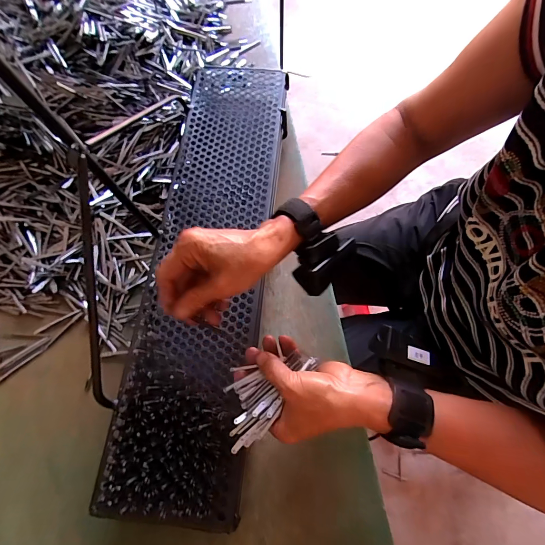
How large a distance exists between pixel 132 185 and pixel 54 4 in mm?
326

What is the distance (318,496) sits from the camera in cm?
38.5

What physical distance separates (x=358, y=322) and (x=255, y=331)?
202mm

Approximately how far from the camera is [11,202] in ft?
1.574

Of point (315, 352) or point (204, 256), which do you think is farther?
point (315, 352)

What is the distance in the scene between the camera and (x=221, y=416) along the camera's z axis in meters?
0.345

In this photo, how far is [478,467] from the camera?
0.874 feet

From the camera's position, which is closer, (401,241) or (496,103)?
(496,103)

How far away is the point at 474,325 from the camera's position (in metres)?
0.340

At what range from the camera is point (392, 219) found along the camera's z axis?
1.663 ft

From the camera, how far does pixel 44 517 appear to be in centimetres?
40.2

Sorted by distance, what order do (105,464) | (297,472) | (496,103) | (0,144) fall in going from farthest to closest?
(0,144) → (297,472) → (105,464) → (496,103)

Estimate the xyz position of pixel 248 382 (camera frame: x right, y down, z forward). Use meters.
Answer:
(-0.023, 0.108, 0.327)

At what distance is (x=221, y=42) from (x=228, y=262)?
552mm

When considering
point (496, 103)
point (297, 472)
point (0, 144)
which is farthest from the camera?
point (0, 144)

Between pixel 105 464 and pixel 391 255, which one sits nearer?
pixel 105 464

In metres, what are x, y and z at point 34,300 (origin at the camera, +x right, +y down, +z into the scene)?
(-0.339, 0.039, 0.480)

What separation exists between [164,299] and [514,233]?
1.000 feet

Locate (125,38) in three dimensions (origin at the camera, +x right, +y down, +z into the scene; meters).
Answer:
(-0.239, -0.382, 0.524)

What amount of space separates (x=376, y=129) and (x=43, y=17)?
56.0cm

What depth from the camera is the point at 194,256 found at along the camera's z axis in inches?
11.16

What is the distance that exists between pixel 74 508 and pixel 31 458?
3.35 inches

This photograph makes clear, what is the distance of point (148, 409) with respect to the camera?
34.6 cm
